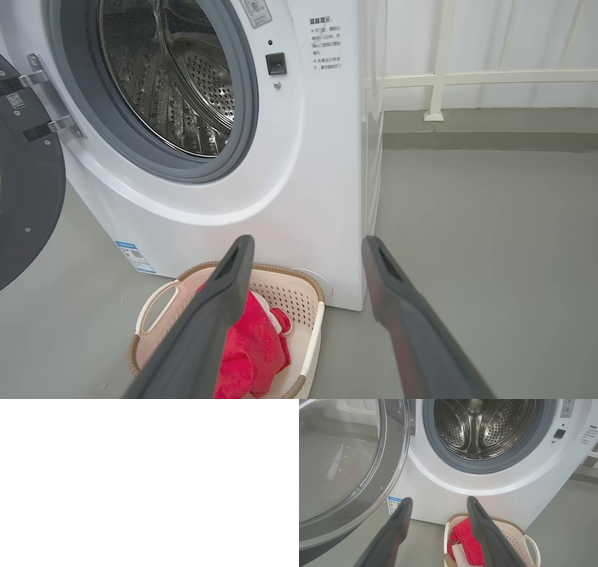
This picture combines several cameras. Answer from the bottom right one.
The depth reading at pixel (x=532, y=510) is 20.7 inches.
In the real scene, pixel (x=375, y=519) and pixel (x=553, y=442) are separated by 28.4 inches, point to point.
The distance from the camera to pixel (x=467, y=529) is 19.4 inches.
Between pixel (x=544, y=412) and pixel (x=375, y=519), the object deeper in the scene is pixel (x=375, y=519).
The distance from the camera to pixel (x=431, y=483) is 19.3 inches.
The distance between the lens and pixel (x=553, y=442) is 15.4 inches.
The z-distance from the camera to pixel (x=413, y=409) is 14.5 inches.
